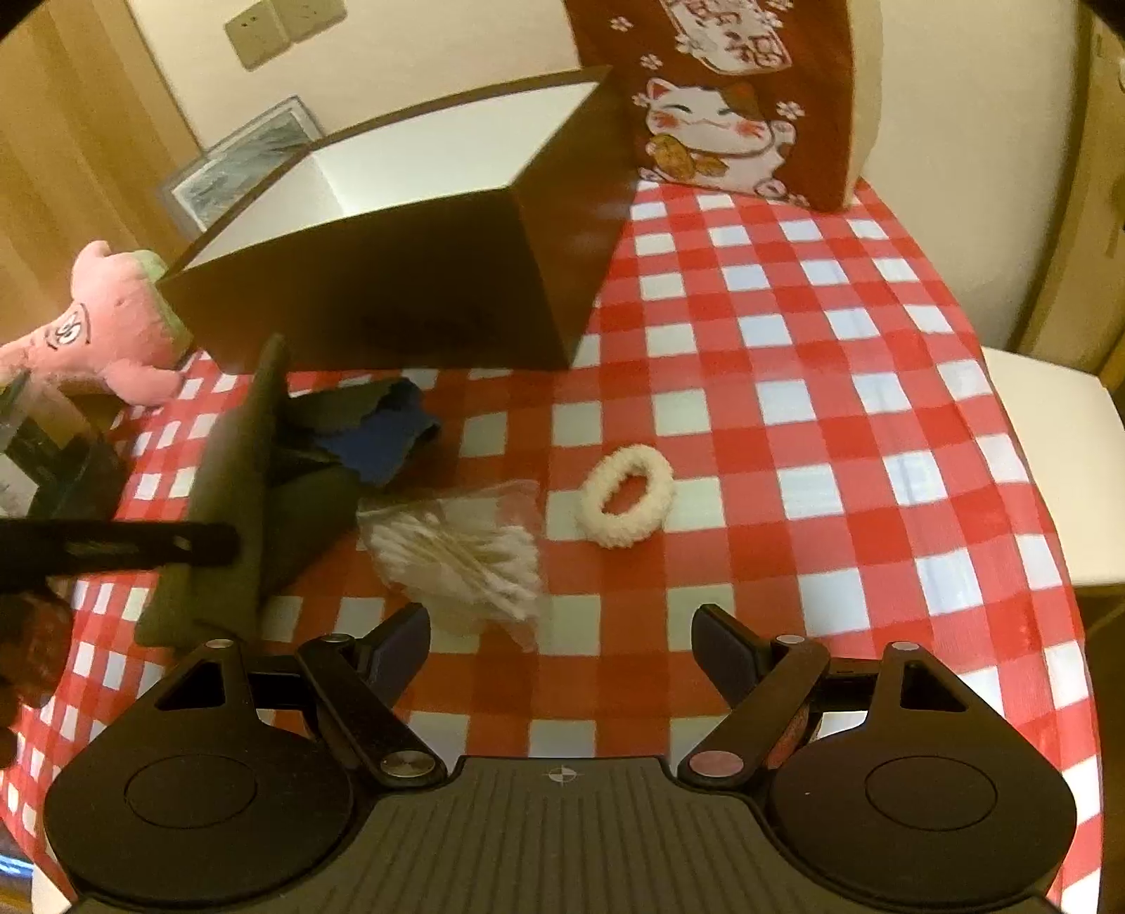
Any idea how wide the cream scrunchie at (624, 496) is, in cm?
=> 4.3 cm or so.
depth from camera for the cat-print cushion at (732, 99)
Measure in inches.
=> 11.9 in.
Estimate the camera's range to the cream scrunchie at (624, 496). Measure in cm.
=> It's about 24.4 cm away.
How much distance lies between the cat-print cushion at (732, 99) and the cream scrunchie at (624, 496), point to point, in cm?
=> Somewhere around 31.8 cm.
